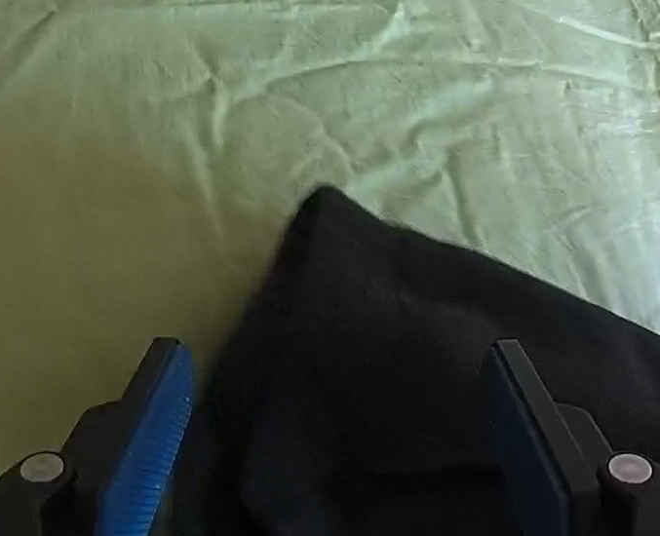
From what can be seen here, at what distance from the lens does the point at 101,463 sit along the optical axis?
0.080m

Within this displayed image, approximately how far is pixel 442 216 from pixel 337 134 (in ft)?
0.173

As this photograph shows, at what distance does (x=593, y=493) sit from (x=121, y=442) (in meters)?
0.068

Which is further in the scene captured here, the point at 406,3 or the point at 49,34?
the point at 406,3

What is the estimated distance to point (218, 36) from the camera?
0.723ft

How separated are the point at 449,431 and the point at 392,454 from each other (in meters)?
0.017

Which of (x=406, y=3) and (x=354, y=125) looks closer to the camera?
(x=354, y=125)

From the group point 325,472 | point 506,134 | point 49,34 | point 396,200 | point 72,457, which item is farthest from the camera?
point 506,134

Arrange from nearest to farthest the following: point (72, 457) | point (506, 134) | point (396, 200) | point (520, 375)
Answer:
point (72, 457)
point (520, 375)
point (396, 200)
point (506, 134)

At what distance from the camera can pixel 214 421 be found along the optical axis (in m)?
0.161

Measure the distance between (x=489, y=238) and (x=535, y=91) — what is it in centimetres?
10.0

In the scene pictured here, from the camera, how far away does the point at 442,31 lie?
0.274m

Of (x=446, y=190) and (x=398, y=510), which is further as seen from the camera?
(x=446, y=190)

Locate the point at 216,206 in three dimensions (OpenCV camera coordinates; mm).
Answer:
(-38, -20, 199)

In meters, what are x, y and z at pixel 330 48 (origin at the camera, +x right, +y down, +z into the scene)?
(0.000, -0.092, 0.241)

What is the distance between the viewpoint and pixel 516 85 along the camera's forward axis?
0.284 meters

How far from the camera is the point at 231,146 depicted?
0.208 meters

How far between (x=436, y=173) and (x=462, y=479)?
0.128m

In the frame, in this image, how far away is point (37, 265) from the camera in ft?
0.552

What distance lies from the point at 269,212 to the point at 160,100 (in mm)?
56

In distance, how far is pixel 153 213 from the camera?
0.189m

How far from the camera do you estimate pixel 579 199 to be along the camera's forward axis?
27.7cm

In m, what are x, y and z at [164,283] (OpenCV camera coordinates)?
(-0.052, 0.005, 0.184)
